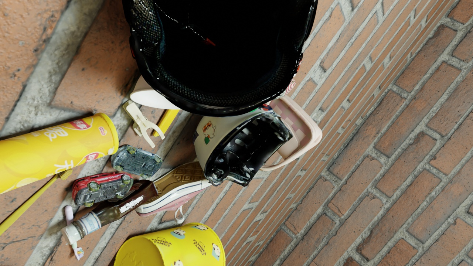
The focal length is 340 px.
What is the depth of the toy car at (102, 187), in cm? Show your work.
Edges: (71, 195), (133, 181)
True size across the view ≈ 12.2 cm
Apparent size = sqrt((133 - 71)^2 + (195 - 181)^2) = 64 px
Depth = focal length * true size / apparent size = 340 * 12.2 / 64 = 64.8 cm
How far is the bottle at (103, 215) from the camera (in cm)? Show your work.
Edges: (64, 237), (154, 185)
True size across the view ≈ 21.6 cm
Apparent size = sqrt((154 - 64)^2 + (237 - 185)^2) = 104 px
Depth = focal length * true size / apparent size = 340 * 21.6 / 104 = 70.6 cm
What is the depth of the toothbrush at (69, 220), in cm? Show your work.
Edges: (66, 206), (80, 258)
True size across the view ≈ 11.4 cm
Apparent size = sqrt((80 - 66)^2 + (258 - 206)^2) = 54 px
Depth = focal length * true size / apparent size = 340 * 11.4 / 54 = 71.8 cm
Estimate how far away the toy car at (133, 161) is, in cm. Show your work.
Edges: (113, 154), (158, 169)
True size across the view ≈ 9.9 cm
Apparent size = sqrt((158 - 113)^2 + (169 - 154)^2) = 47 px
Depth = focal length * true size / apparent size = 340 * 9.9 / 47 = 71.6 cm
